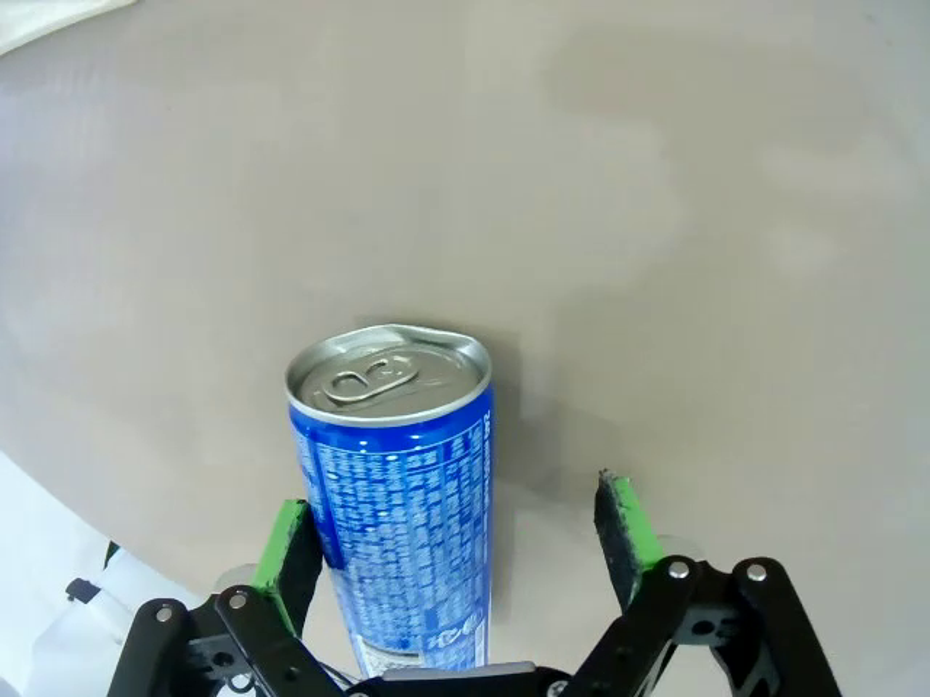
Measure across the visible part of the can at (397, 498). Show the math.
Actual size ≈ 4.9 cm
Endpoints: (312, 505), (491, 491)
Size in pixels = √((491 − 312)² + (505 − 491)²) = 180 px
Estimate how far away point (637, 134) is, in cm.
11.3
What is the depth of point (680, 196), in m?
0.116
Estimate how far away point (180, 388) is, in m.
0.210
